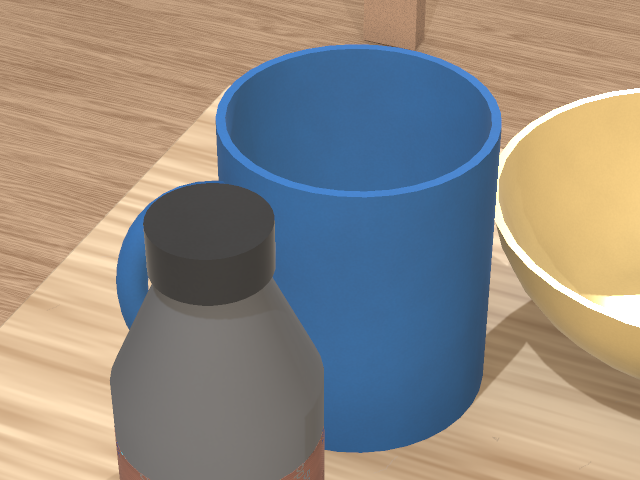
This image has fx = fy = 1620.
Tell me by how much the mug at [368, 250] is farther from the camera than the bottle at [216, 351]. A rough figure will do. 11 centimeters.
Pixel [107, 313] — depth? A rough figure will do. 59 centimeters.
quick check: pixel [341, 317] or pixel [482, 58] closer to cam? Pixel [341, 317].
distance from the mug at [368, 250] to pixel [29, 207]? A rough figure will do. 171 centimeters.
